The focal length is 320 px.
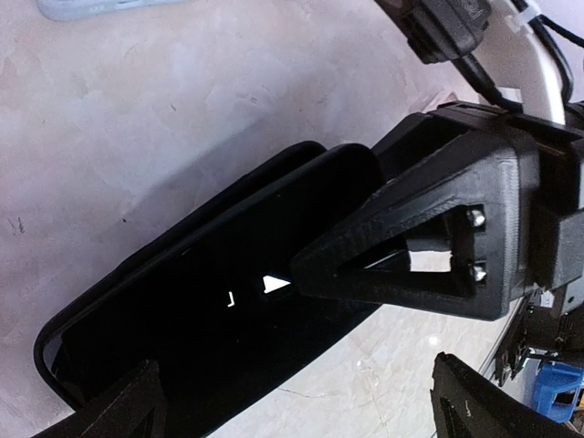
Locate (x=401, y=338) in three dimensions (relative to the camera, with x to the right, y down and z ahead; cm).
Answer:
(7.4, 8.0, 20.1)

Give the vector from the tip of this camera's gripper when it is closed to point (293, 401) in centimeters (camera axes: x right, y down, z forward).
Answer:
(-0.1, 4.4, 5.7)

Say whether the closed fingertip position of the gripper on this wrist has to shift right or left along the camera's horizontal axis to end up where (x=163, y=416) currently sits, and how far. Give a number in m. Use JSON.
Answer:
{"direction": "left", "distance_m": 0.046}

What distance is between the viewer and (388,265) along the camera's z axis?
4.57 inches

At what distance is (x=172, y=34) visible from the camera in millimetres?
114

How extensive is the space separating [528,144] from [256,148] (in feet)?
0.348

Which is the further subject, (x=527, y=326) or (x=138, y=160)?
(x=527, y=326)

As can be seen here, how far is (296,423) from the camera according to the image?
152mm

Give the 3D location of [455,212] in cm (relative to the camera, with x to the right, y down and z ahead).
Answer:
(5.4, -0.3, 9.8)

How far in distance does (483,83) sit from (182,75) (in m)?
0.117

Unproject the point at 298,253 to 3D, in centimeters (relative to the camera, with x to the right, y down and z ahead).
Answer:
(0.2, 1.2, 11.3)

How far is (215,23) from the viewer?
0.125 meters

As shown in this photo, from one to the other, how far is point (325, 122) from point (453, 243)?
3.55 inches

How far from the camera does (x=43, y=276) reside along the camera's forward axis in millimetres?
90

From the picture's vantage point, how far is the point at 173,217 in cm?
11.8

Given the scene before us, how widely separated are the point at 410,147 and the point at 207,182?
0.271 ft

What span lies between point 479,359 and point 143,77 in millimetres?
383

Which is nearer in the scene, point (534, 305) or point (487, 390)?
point (487, 390)

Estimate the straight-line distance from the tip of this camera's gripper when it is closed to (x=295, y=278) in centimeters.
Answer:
3.6

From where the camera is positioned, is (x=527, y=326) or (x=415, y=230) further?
(x=527, y=326)

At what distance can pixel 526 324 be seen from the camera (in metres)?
0.350

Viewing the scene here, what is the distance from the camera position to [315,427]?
16.0cm

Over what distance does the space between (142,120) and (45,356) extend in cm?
9.3

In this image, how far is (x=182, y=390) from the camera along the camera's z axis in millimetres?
100

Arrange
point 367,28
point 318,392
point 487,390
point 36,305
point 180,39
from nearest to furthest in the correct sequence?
1. point 487,390
2. point 36,305
3. point 180,39
4. point 318,392
5. point 367,28

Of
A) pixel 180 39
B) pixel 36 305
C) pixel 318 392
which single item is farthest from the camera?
pixel 318 392

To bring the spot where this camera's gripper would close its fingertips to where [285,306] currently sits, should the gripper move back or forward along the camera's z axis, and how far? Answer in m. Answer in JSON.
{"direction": "forward", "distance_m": 0.022}
